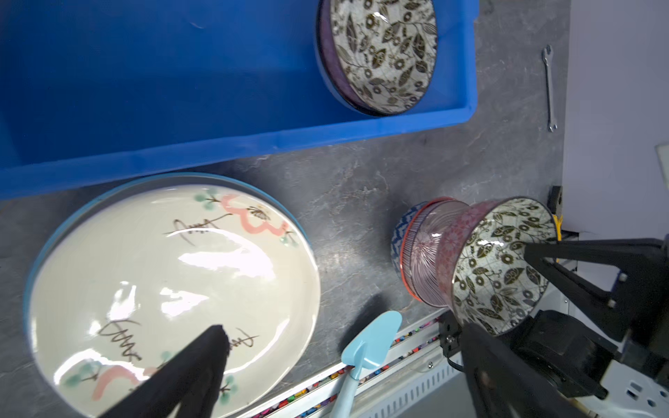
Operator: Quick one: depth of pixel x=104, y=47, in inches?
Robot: Maybe 7.0 in.
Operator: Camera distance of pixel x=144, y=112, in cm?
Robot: About 19.1 cm.
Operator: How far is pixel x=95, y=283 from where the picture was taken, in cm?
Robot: Looks like 16.9 cm.
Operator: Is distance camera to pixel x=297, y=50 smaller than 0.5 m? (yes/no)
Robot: Yes
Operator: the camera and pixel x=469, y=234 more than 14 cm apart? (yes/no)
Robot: Yes
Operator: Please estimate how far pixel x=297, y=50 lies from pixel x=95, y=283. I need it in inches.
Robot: Around 9.7 in, point to point.
